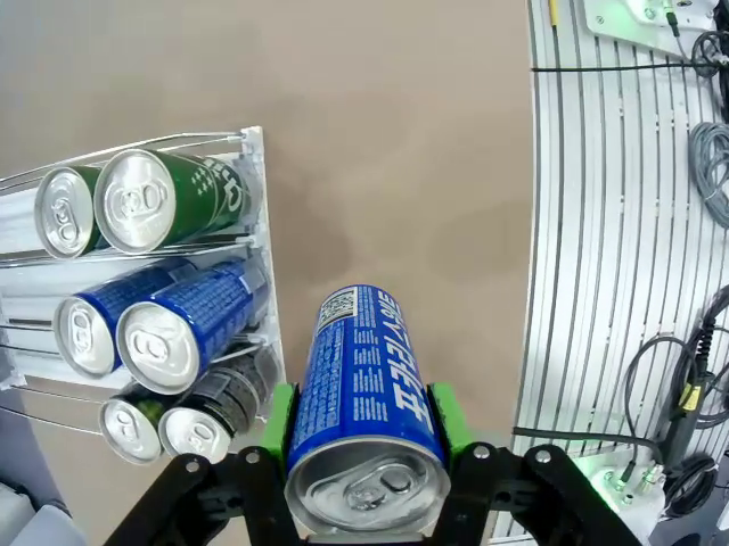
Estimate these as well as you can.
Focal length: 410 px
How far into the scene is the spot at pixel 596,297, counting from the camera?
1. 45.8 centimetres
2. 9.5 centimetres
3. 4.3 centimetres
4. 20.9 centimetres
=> 1
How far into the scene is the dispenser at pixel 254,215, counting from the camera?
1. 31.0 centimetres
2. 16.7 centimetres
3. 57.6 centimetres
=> 1
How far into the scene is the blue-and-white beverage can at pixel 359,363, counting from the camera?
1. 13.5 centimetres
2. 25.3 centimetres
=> 1
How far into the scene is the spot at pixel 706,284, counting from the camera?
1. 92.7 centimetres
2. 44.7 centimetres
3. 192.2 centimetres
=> 2
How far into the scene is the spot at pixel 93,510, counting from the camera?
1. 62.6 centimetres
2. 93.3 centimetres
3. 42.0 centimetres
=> 3
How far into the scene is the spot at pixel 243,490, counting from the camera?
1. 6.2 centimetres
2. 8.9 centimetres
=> 2
